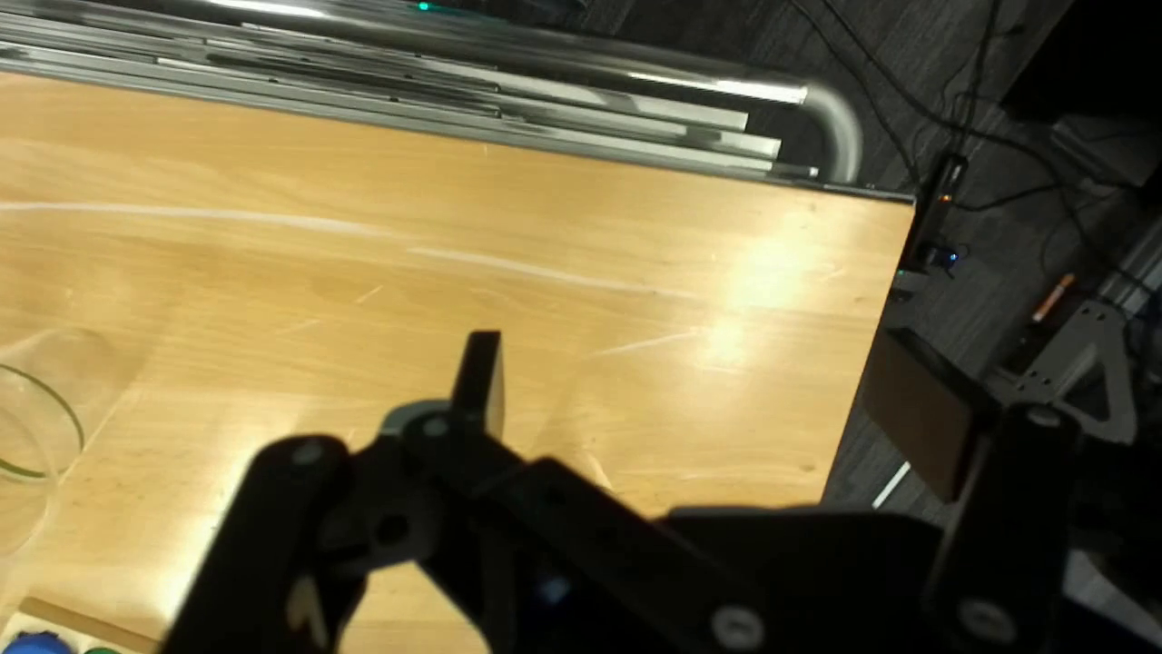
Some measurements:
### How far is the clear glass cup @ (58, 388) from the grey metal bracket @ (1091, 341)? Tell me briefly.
Close to 147.6 cm.

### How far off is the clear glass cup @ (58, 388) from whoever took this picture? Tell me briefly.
Around 37.3 cm.

